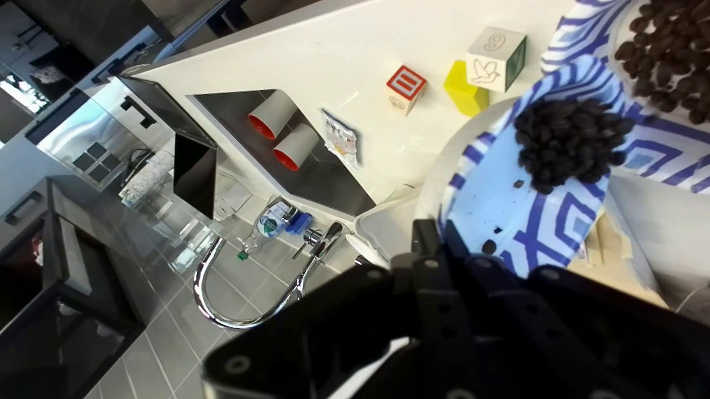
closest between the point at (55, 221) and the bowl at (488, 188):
the bowl at (488, 188)
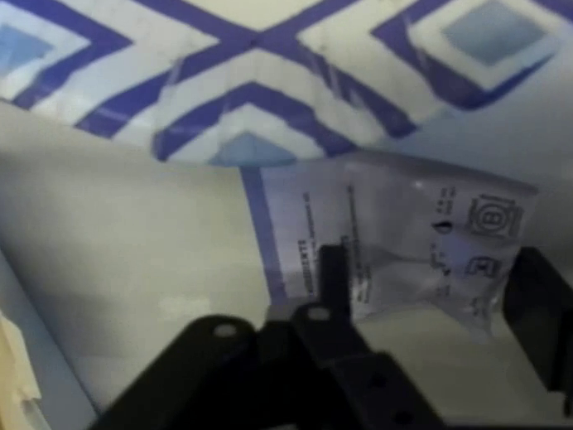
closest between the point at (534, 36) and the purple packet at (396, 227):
the point at (534, 36)
